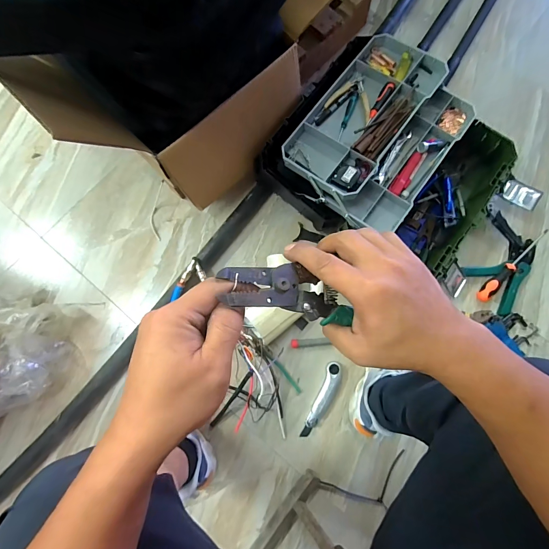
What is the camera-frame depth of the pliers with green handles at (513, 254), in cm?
78.7
